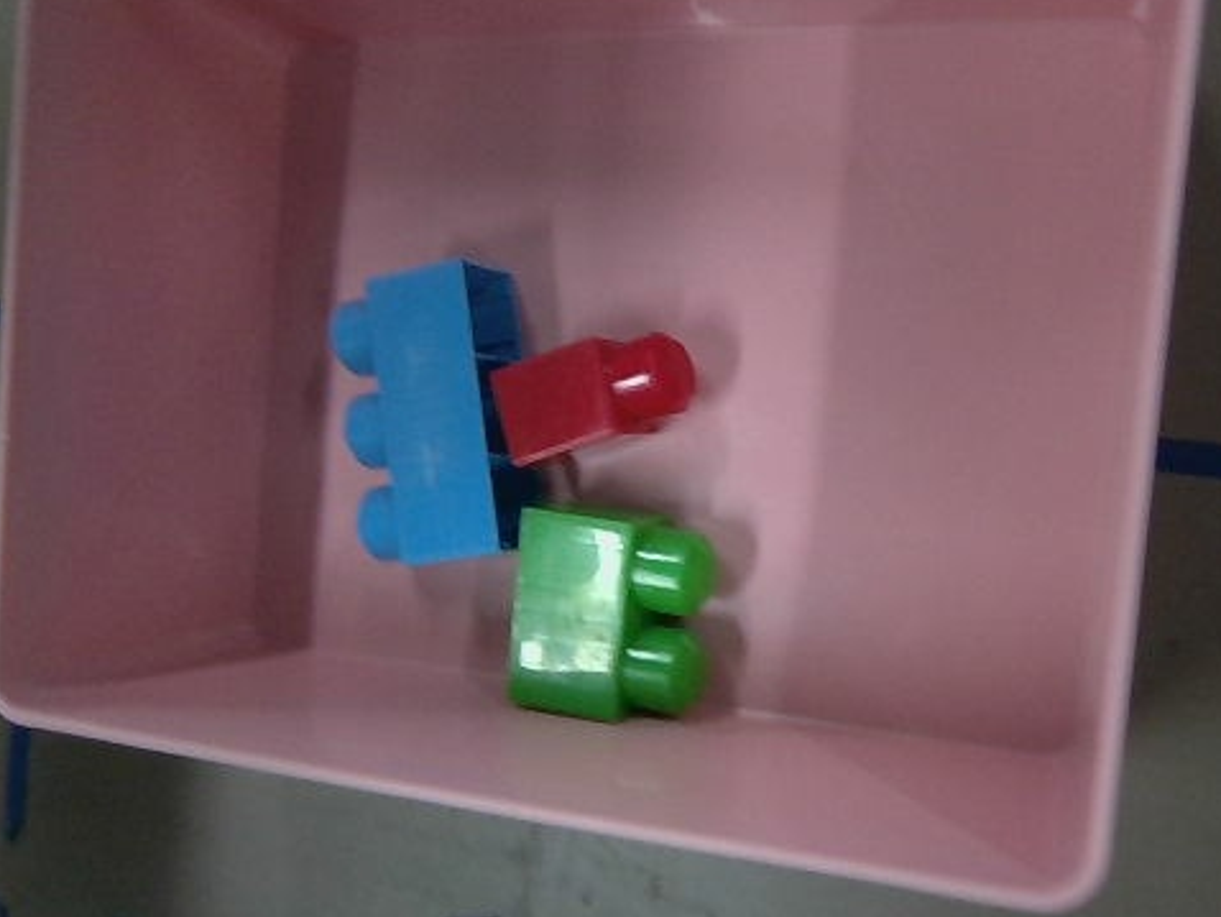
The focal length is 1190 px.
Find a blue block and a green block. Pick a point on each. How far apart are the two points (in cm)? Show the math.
Blue block: pixel (435, 328), depth ≈ 38.1 cm
Green block: pixel (609, 583), depth ≈ 36.5 cm
Difference in the image plane ≈ 9.9 cm
Depth difference = 38.1 - 36.5 = 1.6 cm
Distance = √(difference in the image plane² + depth difference²) = √(9.9² + 1.6²) = 10.0 cm
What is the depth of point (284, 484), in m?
0.439
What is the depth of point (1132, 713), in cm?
35.5
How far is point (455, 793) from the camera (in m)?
0.307
